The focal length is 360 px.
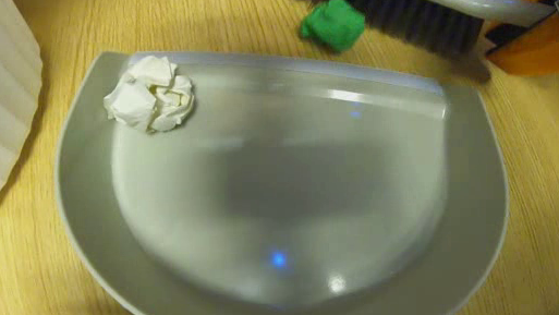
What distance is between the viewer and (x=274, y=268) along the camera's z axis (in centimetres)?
14.0

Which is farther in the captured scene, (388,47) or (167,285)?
(388,47)

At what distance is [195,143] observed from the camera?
0.516 feet

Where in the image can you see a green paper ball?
[332,24]

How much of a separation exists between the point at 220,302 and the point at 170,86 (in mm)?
108

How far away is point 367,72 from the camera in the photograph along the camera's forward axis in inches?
6.61

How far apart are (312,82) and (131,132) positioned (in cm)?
9.1

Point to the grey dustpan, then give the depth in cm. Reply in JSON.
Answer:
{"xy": [283, 202], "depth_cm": 15.2}

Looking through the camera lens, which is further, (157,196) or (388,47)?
(388,47)

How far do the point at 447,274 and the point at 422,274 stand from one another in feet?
0.04

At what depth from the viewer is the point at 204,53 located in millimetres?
162

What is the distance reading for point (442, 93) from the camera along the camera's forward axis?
170mm

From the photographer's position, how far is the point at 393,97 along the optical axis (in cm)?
17.0

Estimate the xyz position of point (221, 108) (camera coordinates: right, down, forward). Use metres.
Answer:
(-0.027, -0.027, 0.164)

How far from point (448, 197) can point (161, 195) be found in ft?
0.44

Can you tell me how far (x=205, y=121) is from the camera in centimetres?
16.1

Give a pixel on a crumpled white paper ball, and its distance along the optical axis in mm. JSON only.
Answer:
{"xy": [149, 93], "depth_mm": 145}

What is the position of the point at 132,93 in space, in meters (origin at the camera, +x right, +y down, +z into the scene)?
(-0.065, -0.034, 0.144)

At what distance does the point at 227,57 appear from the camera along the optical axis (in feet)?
0.53
